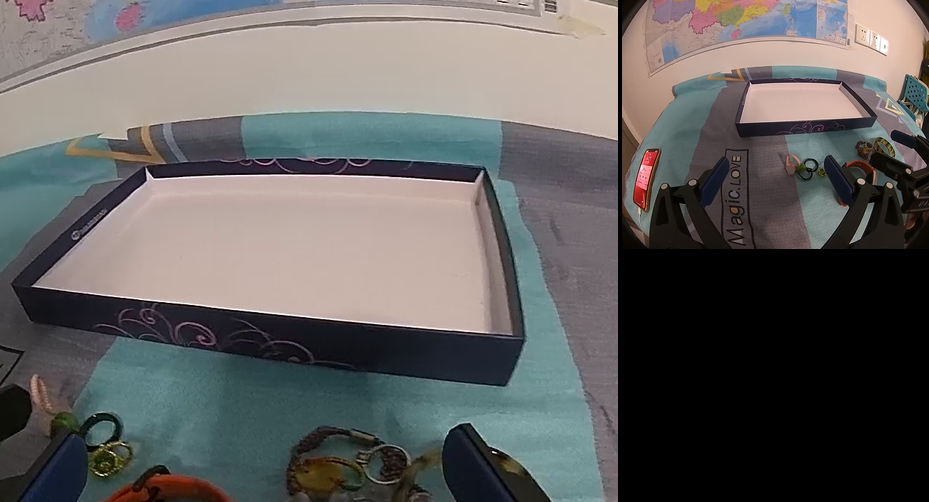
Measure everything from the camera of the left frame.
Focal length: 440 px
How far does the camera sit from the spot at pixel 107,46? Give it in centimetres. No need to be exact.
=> 42 cm from the camera.
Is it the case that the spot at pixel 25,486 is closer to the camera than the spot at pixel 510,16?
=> yes
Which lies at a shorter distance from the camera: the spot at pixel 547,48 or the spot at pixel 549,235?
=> That's the spot at pixel 549,235.
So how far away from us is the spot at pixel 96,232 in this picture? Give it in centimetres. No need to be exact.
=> Roughly 32 cm.
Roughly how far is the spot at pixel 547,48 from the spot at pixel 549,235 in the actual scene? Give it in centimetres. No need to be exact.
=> I get 19 cm.
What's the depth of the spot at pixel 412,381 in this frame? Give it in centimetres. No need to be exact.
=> Around 19 cm.
